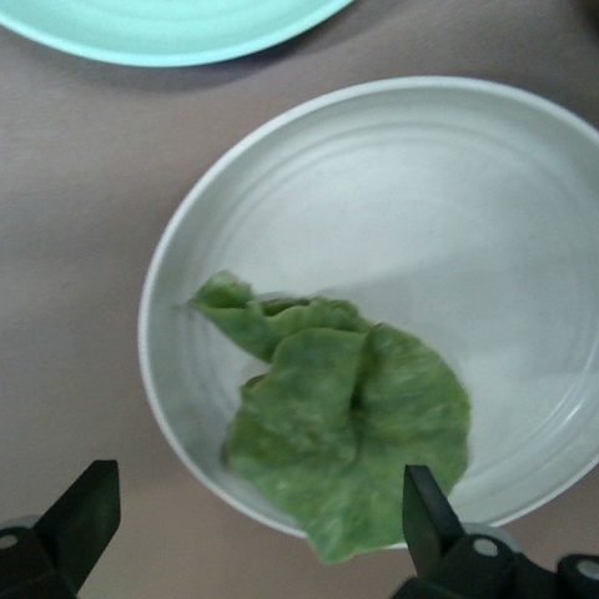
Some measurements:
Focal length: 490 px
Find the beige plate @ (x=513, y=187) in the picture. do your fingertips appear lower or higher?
In the picture, the fingertips appear lower than the beige plate @ (x=513, y=187).
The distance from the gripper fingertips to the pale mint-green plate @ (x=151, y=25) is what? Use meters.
Close to 0.152 meters.
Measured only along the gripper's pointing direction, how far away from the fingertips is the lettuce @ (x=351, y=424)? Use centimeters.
About 3.9 centimeters along the axis.
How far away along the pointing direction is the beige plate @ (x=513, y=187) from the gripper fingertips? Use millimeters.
Approximately 19 millimeters.
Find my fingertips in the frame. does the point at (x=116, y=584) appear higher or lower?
In the frame, the point at (x=116, y=584) appears lower than the fingertips.
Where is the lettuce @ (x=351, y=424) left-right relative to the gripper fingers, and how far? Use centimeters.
Roughly 3.5 centimeters to the right.
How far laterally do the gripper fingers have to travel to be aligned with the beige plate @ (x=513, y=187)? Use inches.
Approximately 3.6 inches to the right.
